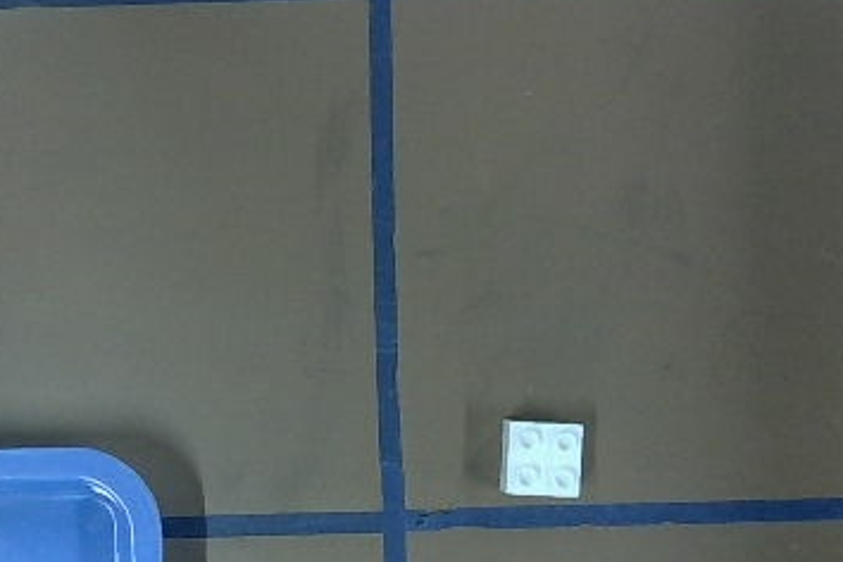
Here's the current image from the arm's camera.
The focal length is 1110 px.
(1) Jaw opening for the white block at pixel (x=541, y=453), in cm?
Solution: Approximately 3.3 centimetres.
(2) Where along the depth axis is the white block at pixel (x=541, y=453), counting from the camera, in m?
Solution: 0.477 metres or so.
